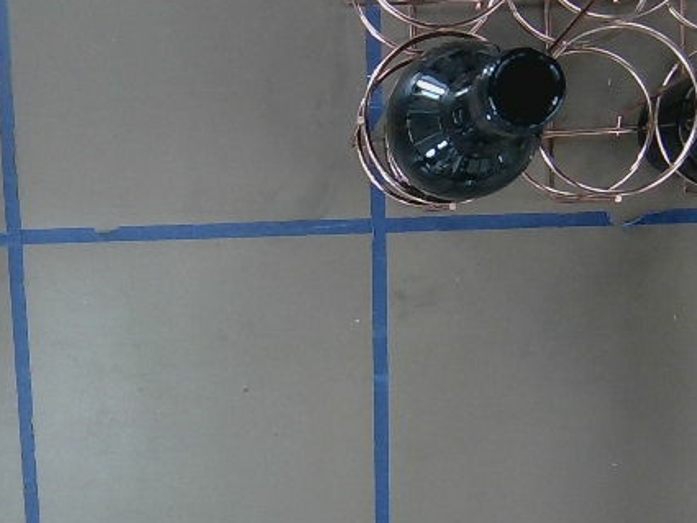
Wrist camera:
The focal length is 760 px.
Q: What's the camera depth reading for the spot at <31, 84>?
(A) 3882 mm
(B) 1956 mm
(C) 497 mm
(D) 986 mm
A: C
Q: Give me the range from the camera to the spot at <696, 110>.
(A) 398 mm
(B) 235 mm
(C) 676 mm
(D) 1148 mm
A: A
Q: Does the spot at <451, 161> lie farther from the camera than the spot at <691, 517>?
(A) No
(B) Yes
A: A
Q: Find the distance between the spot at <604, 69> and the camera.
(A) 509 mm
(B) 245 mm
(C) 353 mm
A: A
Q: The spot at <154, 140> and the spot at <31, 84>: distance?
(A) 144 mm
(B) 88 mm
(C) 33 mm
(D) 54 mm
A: B
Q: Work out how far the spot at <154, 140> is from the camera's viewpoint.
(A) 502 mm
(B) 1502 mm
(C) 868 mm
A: A
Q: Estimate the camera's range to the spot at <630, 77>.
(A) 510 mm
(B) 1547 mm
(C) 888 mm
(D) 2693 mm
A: A
